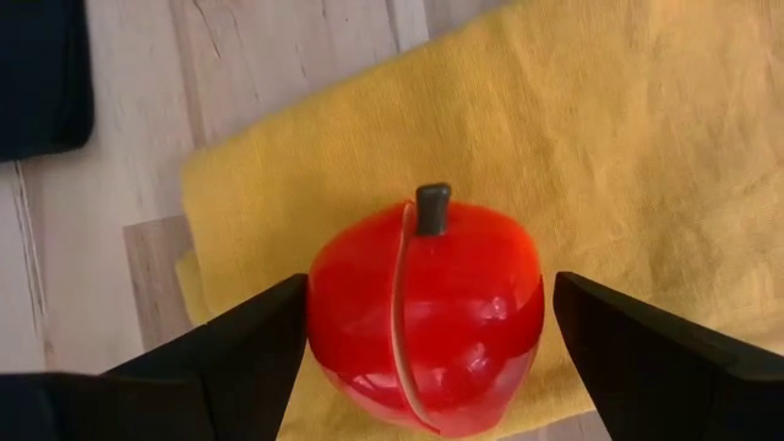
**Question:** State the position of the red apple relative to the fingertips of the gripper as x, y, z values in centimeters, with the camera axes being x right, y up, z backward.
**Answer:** -0.5, 0.0, 2.7

